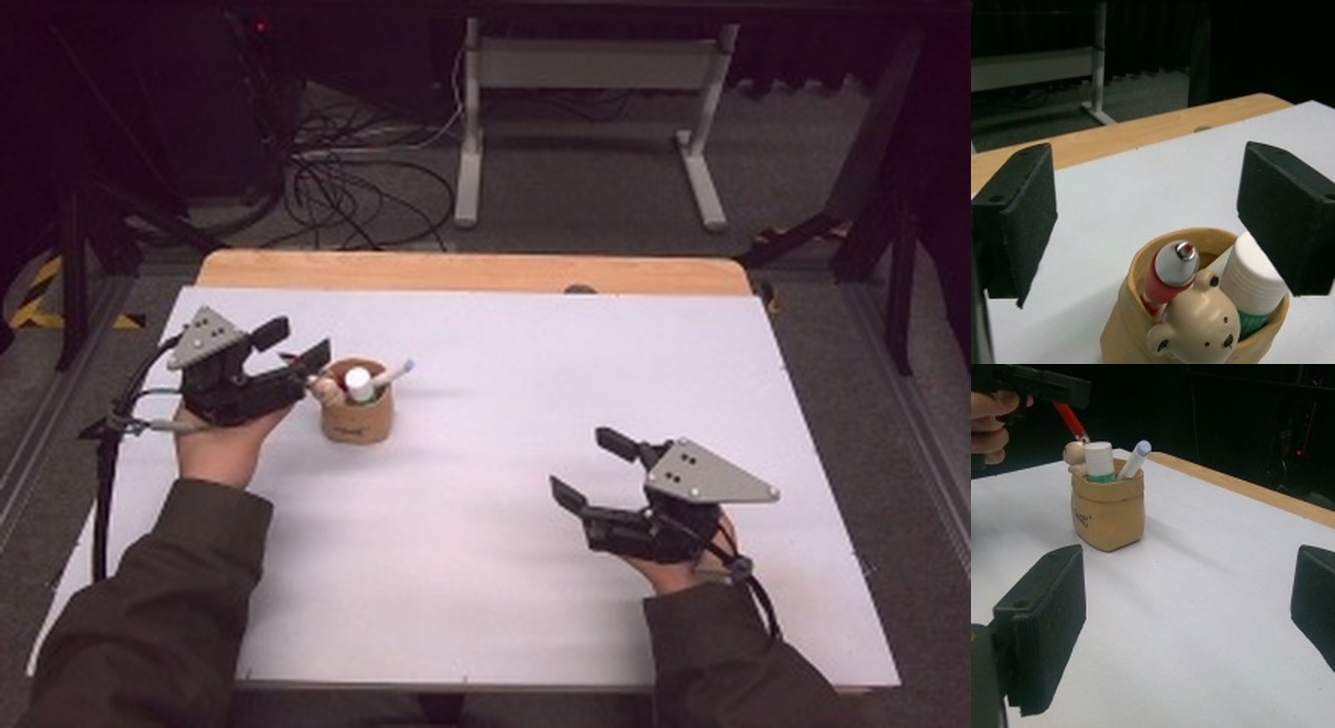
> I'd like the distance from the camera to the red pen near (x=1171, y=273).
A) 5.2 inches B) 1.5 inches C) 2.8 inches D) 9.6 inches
A)
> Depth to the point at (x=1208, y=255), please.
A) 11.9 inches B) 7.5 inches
B)
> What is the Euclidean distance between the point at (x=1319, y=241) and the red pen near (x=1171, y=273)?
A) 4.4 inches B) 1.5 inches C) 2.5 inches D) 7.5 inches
C)
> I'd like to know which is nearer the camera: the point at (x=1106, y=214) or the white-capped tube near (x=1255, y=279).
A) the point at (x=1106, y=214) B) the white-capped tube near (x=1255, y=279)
B)
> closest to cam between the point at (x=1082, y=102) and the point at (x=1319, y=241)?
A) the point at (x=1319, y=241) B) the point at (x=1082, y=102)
A)
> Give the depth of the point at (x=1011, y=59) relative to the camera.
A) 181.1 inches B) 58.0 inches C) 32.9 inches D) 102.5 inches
B)
